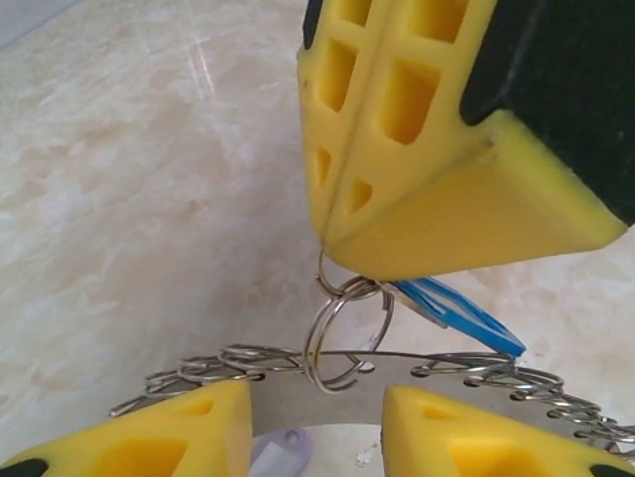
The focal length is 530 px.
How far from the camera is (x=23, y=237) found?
0.35 meters

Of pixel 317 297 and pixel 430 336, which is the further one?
pixel 317 297

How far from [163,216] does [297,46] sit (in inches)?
8.83

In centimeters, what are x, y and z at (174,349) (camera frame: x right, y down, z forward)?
(-7.4, 5.7, 27.6)

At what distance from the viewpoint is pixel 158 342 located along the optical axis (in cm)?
28.0

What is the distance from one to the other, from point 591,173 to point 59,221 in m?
0.35

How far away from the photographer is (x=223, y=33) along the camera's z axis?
1.689 feet

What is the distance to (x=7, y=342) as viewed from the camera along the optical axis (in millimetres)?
291

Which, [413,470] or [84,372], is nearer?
[413,470]

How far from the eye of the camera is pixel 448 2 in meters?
0.07

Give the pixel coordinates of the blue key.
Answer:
(456,310)

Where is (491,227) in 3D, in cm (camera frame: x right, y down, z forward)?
(2.3, -0.2, 7.0)

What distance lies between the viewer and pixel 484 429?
0.244 feet

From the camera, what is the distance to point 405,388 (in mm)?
89

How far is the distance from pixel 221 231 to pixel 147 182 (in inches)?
3.17

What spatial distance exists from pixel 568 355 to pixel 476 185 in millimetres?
221

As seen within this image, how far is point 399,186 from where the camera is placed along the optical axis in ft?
0.22

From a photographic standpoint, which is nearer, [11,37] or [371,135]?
[371,135]
